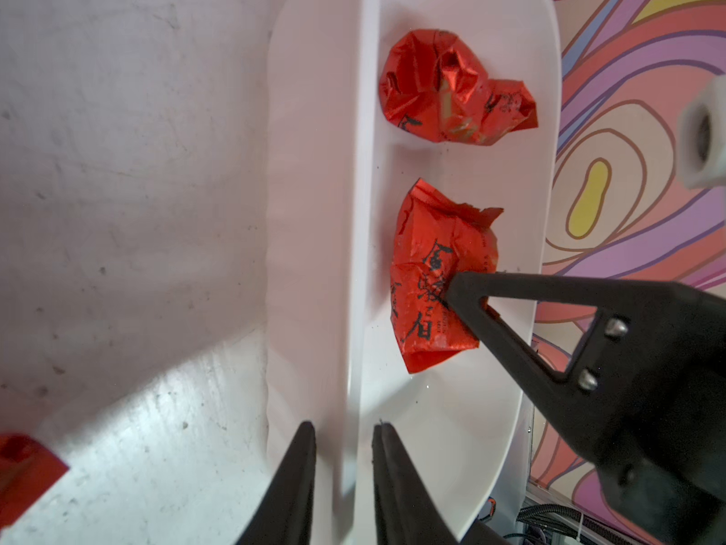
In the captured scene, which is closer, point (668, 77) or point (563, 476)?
point (668, 77)

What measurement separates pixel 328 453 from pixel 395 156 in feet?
0.477

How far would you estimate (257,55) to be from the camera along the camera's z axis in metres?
0.111

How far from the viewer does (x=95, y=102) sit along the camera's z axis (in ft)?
0.262

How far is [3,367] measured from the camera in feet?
0.243

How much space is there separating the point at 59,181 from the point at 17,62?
0.027 meters

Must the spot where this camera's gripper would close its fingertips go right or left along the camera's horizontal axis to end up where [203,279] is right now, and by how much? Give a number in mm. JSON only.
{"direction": "left", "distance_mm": 53}

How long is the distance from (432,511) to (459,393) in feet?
0.578

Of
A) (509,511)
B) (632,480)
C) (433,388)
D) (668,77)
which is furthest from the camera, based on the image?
(509,511)

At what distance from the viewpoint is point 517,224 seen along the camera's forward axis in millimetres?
206

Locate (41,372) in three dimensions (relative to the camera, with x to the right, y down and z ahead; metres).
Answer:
(-0.090, 0.026, 0.080)

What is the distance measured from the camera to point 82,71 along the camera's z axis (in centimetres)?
7.7

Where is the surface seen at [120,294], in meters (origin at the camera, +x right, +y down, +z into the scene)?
(-0.076, 0.006, 0.090)

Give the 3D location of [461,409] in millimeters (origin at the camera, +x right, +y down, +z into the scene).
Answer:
(69, 91, 223)

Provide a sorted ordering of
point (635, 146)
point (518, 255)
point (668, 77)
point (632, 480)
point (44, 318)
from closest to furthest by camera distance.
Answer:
point (44, 318)
point (632, 480)
point (518, 255)
point (668, 77)
point (635, 146)

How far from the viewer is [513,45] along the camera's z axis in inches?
6.63

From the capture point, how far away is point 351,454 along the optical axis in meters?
0.087

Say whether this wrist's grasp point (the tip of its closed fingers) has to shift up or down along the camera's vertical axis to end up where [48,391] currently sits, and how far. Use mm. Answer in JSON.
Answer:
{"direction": "up", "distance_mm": 17}

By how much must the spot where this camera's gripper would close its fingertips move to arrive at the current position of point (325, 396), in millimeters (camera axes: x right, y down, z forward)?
(-6, -14, -3)

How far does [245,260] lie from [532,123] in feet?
0.520

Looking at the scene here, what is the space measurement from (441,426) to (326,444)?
0.155 m

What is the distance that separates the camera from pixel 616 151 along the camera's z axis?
14.87 inches

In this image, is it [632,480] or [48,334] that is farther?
[632,480]

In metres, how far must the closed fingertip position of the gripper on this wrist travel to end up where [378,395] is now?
0.107

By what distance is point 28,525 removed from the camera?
3.24 inches

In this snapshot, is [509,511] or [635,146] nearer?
[635,146]

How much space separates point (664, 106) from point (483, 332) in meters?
0.375
